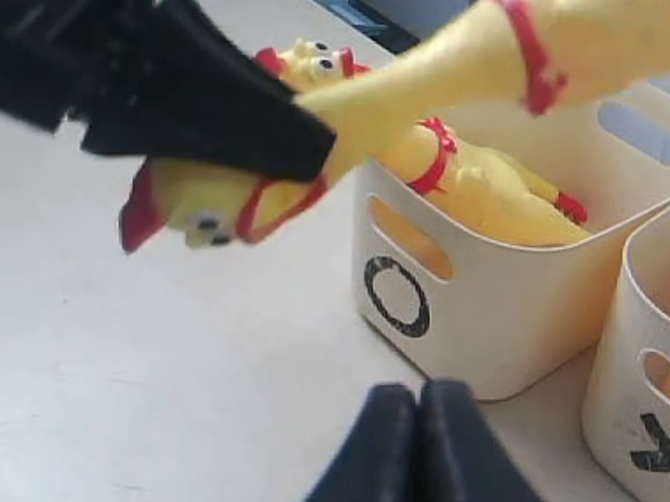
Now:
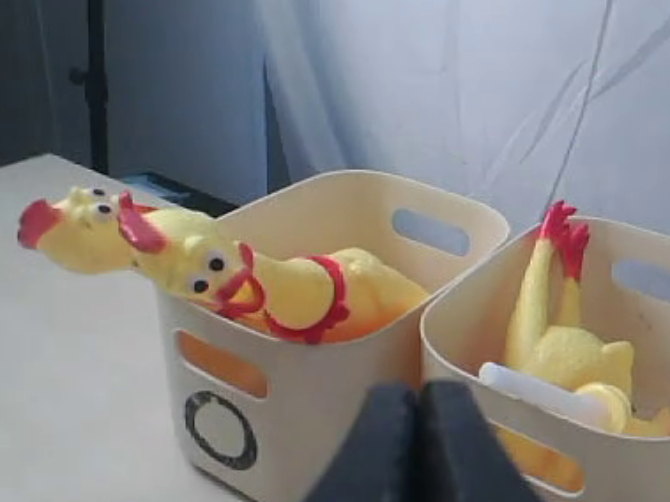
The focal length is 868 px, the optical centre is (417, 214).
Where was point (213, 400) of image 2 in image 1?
[394, 267]
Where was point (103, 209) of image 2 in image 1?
[325, 64]
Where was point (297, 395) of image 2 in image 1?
[481, 288]
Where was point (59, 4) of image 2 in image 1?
out of view
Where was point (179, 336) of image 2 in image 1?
[372, 201]
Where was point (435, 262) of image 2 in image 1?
[637, 166]
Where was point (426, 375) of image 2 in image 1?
[615, 301]
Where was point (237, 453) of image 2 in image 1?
[409, 321]
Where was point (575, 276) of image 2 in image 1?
out of view
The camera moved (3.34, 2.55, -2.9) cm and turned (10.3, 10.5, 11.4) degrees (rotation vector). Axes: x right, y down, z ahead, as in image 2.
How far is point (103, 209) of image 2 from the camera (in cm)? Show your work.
Same point in image 1: (325, 64)
Lens distortion: small
Corrected for the turn = (325, 64) rotated by (-10.3, -10.5, -11.4) degrees = (149, 256)
Parallax in y = 256 - 209 = 47 px
Pixels from centre = 256 - 214 = 42 px
Depth = (focal length × move down - pixels from centre × move ahead) / parallax = (868 × 2.55 - 42 × (-2.9)) / 47 = (2213.4 - (-121.8)) / 47 = 2335.2 / 47 = 49.7 cm
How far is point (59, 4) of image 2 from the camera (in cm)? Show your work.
Same point in image 1: out of view, so can't triangulate
Depth by eye ≈ 155.5 cm
